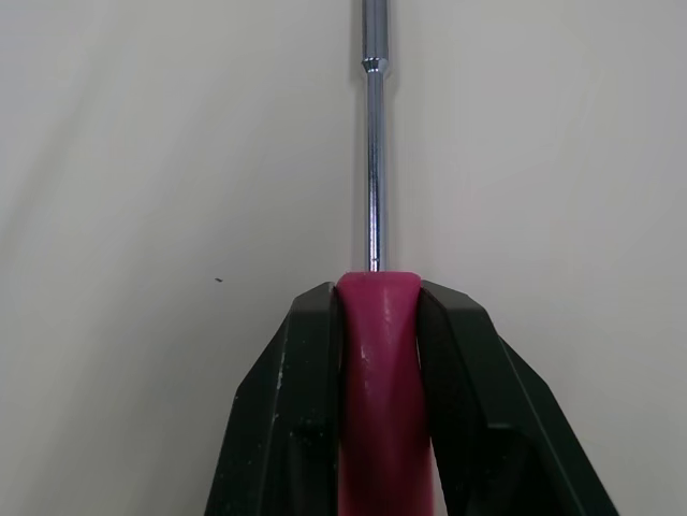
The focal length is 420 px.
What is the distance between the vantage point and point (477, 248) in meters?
0.112

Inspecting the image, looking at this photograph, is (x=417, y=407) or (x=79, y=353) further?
(x=79, y=353)

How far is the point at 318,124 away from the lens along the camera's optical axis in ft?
0.385

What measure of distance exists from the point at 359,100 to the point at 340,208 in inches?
1.30

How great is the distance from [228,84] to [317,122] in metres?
0.028

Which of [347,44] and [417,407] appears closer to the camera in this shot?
[417,407]

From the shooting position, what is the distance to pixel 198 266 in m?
0.108

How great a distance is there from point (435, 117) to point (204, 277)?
0.256ft

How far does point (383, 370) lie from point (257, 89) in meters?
0.086

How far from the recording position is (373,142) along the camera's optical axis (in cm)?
10.6

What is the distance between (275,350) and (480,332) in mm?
35

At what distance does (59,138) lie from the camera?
11.1 centimetres

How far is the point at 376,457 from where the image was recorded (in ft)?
0.248

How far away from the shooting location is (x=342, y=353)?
8.3 cm

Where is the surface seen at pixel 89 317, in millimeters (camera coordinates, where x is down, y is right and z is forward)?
(14, -63, 103)

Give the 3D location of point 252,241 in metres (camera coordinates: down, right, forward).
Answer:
(-0.005, -0.024, 0.110)

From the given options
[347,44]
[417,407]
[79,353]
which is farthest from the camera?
[347,44]

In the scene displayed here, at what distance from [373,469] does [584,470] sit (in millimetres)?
35

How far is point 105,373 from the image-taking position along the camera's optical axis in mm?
101

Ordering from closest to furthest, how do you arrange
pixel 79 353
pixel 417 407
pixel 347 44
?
pixel 417 407 → pixel 79 353 → pixel 347 44

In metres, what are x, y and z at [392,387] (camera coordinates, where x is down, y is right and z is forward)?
(0.024, 0.009, 0.079)

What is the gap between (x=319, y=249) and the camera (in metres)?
0.110
